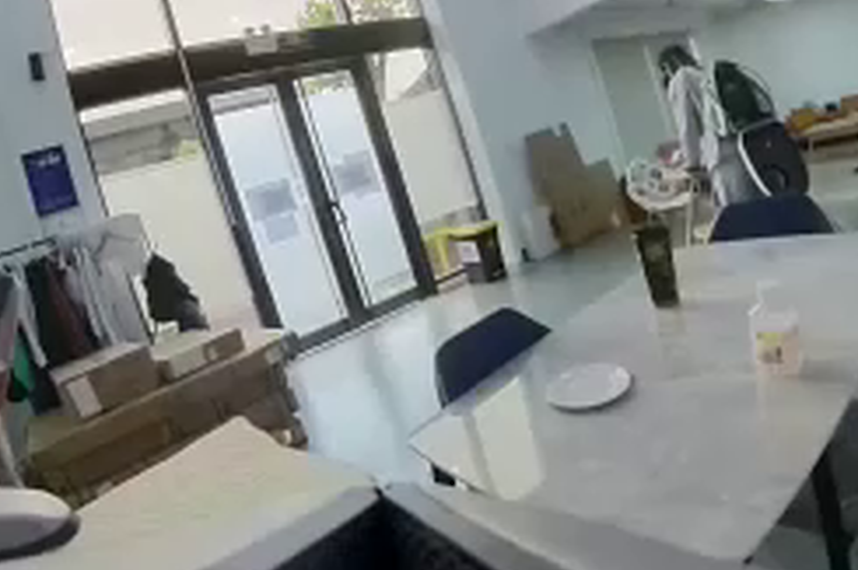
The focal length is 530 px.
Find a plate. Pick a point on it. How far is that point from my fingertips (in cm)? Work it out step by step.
Where the fingertips would meet: at (343, 486), depth ≈ 10.7 cm
Plate: at (586, 389), depth ≈ 88.4 cm
Forward = object depth − fingertip depth = 88.4 − 10.7 = 77.7 cm
Right of the fingertips ≈ 38.1 cm
Down from the fingertips ≈ 21.7 cm
Total distance = √(forward² + right² + down²) = √(77.7² + 38.1² + 21.7²) = 89.2 cm
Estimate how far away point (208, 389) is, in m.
2.489
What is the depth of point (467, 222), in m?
5.070
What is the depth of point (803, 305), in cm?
85.4
